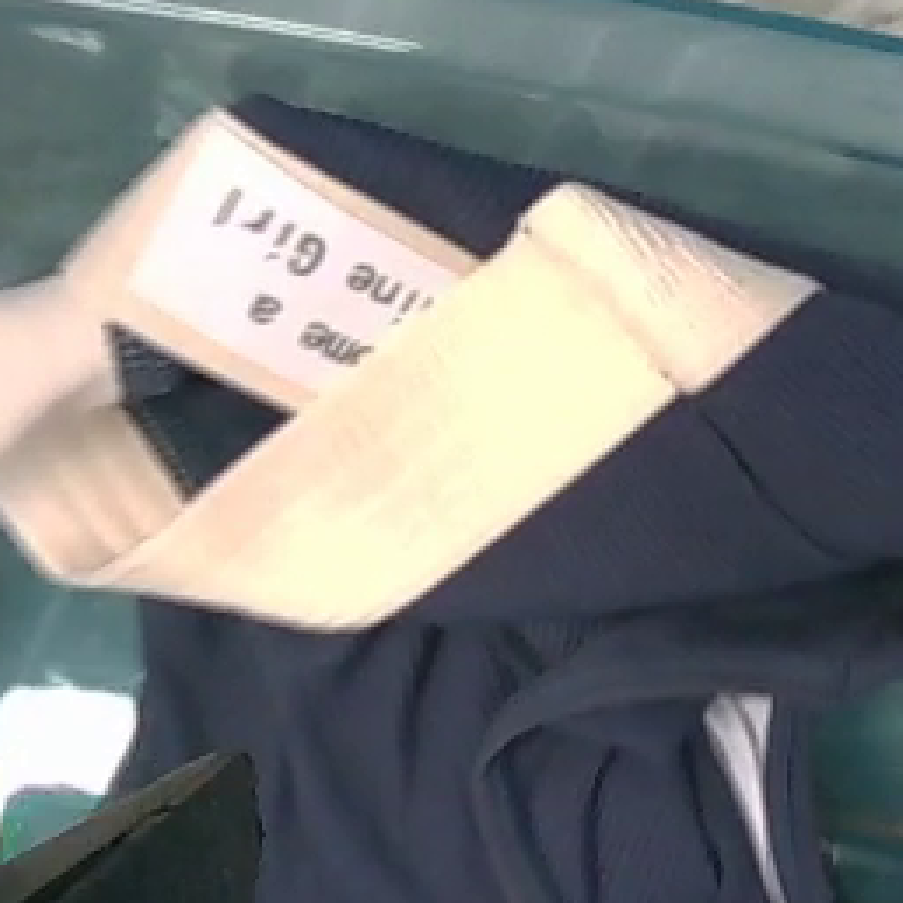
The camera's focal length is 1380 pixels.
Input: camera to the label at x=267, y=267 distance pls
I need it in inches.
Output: 8.1 inches or so.
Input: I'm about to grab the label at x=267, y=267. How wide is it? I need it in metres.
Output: Around 0.036 metres, I'd say.
